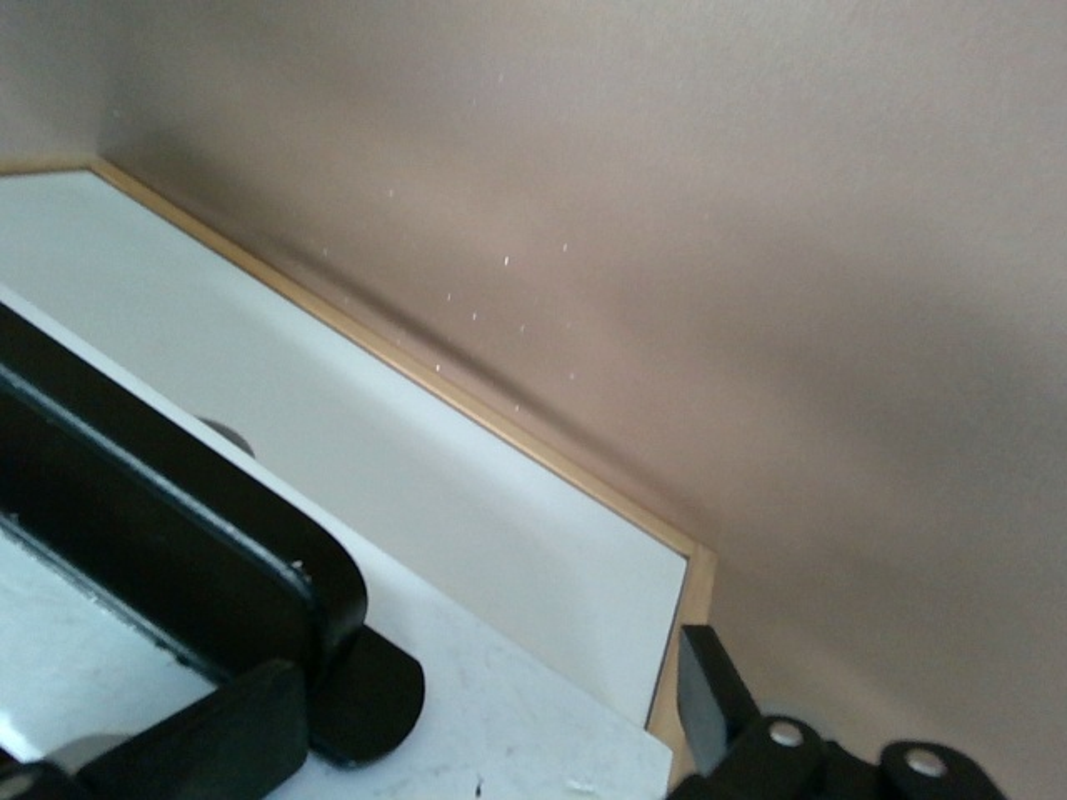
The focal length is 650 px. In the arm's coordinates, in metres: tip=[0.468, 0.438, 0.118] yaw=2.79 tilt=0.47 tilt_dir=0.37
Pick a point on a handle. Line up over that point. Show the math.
Handle: pixel (169, 515)
Going straight down, the gripper lands at: (610, 438)
Gap right in the picture ≈ -0.059 m
Gap up in the picture ≈ 0.044 m (measured parallel to the ground, though from here the point appears below the landing spot)
Picture right, in the arm's axes = (cos(yaw), sin(yaw)) = (cos(2.79), sin(2.79)) = (-0.939, 0.344)
Picture up, in the arm's axes = (-sin(yaw), cos(yaw)) = (-0.344, -0.939)
Move = gap right × picture right + gap up × picture up = -0.059 × (-0.939, 0.344) + 0.044 × (-0.344, -0.939) = (0.040, -0.062) m
Target = tip + move = (0.468, 0.438) + (0.040, -0.062) = (0.508, 0.376) m
Distance to move = √(0.040² + (-0.062)²) = 0.074 m
Lined up to begin with (within 0.02 m)? 0.074 ≥ 0.02, so no
